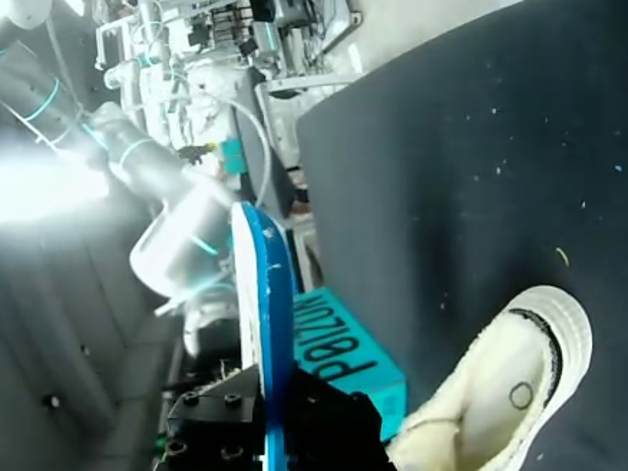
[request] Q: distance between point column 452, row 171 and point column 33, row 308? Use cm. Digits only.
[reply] 324.0
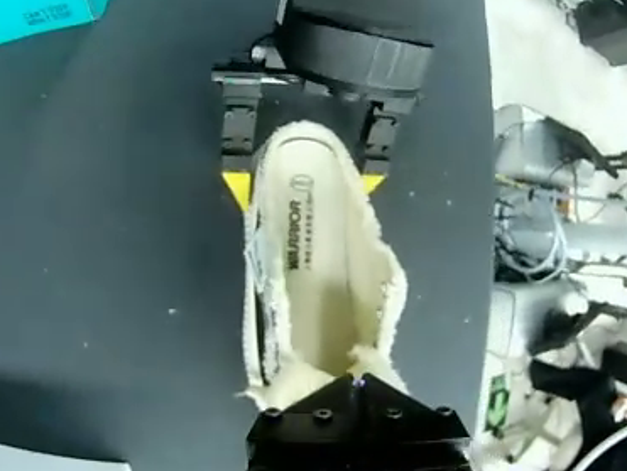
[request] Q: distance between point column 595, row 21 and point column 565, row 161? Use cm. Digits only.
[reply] 120.9
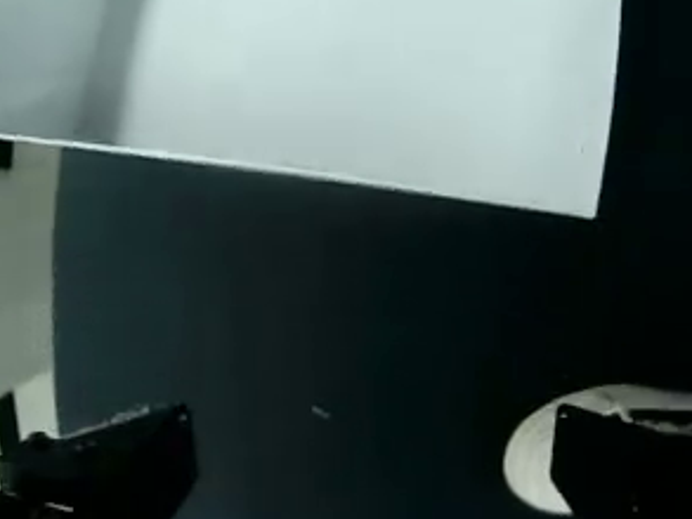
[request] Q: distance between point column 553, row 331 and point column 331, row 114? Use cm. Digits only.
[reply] 23.1
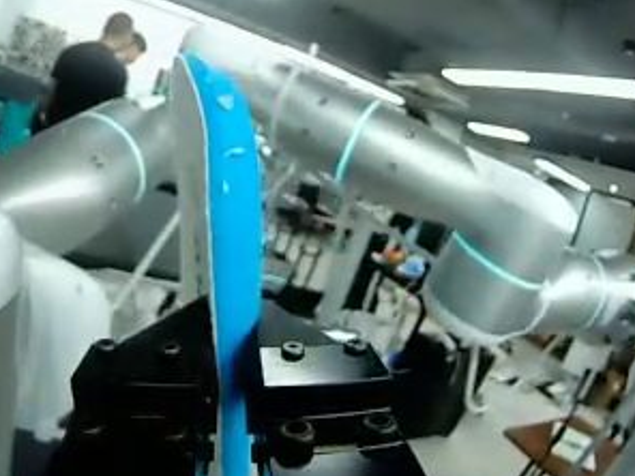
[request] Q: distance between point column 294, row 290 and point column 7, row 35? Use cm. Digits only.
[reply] 365.4
